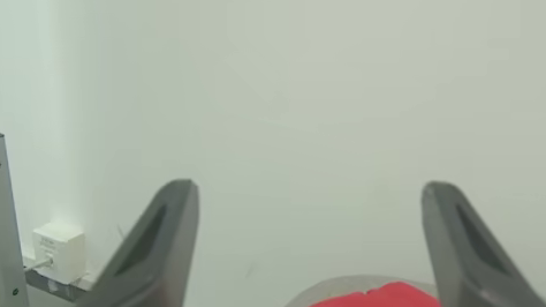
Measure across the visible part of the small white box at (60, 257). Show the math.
Actual size ≈ 10.5 cm
Edges: (60, 223), (60, 282)
Apparent size = 282 - 223 = 59 px
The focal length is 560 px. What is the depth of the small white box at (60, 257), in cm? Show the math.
Depth = focal length · actual size / apparent size = 560 · 10.5 / 59 = 99.7 cm
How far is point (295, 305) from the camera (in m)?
0.52
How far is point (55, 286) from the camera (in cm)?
100.5
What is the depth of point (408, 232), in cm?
70.3
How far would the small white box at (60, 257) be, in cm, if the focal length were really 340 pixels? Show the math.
Depth = focal length · actual size / apparent size = 340 · 10.5 / 59 = 60.5 cm
